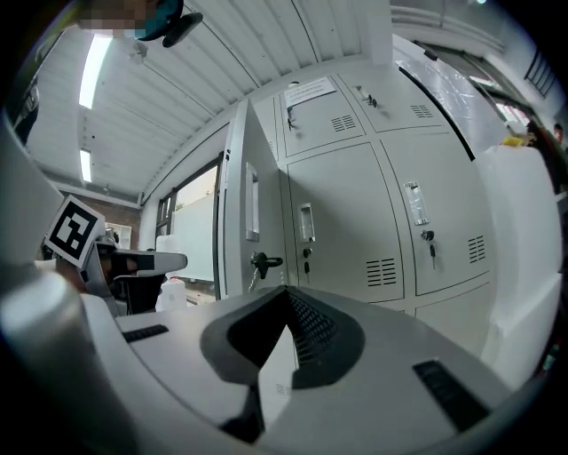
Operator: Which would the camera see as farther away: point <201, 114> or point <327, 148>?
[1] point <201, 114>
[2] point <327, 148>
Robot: [1]
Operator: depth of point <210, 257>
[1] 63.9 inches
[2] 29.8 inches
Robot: [1]
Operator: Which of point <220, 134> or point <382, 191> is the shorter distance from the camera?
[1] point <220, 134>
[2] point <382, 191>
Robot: [2]
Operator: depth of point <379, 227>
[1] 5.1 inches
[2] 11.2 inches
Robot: [2]
